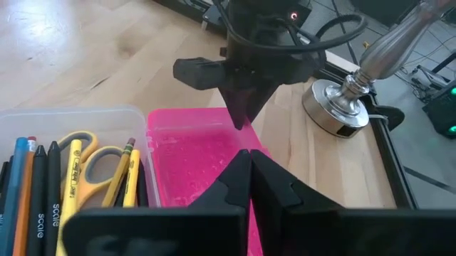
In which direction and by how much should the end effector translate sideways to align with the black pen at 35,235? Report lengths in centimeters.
left by 15.6
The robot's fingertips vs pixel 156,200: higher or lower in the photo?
Higher
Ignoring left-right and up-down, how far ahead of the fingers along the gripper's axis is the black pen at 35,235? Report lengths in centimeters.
3.8
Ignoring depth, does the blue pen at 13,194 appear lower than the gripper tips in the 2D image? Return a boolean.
True
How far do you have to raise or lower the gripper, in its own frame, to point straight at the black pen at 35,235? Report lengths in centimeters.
down by 8.1
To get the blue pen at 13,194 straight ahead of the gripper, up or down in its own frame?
down
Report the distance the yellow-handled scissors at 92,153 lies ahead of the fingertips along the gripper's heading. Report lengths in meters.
0.111
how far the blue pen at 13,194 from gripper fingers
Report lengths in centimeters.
20.4
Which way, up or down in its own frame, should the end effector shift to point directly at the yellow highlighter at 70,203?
down
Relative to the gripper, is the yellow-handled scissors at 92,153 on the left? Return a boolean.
True
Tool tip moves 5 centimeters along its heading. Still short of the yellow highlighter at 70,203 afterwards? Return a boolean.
True
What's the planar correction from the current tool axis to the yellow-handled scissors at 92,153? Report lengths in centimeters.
left by 14.6 and down by 5.0
